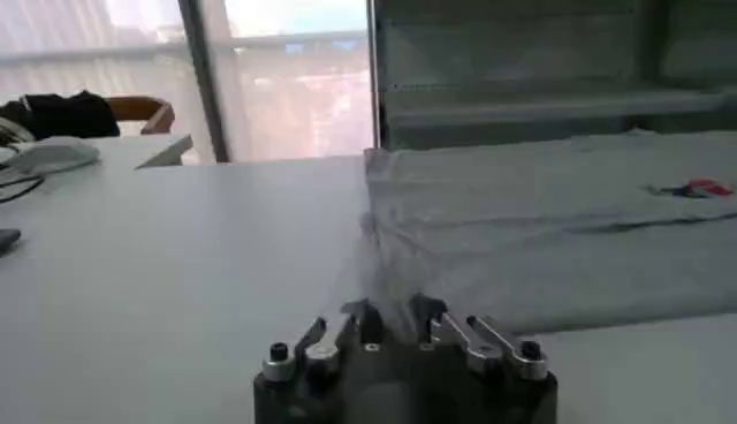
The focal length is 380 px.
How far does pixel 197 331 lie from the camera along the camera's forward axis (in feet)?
0.720

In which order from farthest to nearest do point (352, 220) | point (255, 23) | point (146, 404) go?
1. point (255, 23)
2. point (352, 220)
3. point (146, 404)

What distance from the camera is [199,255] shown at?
296 millimetres

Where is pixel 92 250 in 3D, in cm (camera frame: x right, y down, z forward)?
(-23.1, 2.8, 31.4)

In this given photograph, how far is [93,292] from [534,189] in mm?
377

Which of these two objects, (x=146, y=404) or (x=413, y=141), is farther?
(x=413, y=141)

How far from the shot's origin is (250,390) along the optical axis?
7.09 inches

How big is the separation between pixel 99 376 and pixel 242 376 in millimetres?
75

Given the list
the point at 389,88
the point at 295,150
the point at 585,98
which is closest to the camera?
the point at 585,98

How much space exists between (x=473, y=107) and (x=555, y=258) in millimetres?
847

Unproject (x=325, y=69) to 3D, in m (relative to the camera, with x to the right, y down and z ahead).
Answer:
(-0.177, -0.586, 1.511)

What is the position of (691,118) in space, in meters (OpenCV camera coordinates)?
(0.965, -0.296, 1.130)

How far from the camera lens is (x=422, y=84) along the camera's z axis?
1.329m

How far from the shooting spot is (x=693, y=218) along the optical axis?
0.298 meters

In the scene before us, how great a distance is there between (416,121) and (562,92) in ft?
1.577

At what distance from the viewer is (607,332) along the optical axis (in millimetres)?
199

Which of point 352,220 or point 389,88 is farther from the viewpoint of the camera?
point 389,88

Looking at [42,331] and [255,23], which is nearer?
[42,331]

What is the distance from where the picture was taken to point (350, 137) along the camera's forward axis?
1621mm

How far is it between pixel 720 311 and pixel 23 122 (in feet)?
5.780

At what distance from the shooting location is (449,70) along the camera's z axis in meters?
1.314

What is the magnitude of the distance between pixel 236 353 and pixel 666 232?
31.4cm

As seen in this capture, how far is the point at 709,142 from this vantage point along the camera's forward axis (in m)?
0.467
